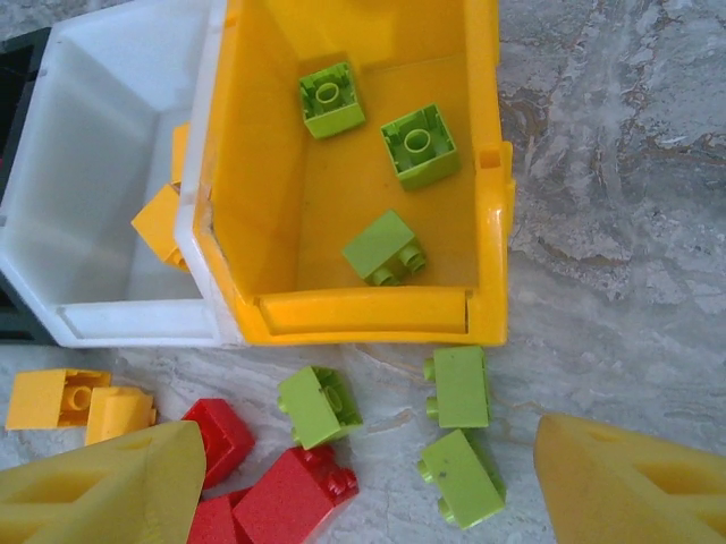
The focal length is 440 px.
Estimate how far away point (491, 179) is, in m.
0.148
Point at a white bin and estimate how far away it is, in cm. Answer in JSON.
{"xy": [127, 68], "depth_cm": 27.1}
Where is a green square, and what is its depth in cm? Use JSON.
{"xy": [331, 104], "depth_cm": 24.5}
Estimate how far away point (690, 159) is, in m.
0.203
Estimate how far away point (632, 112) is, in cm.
21.7
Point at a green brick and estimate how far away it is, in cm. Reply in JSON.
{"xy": [422, 147], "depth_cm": 23.2}
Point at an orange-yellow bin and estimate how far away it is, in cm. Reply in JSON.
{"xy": [286, 197], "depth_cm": 23.6}
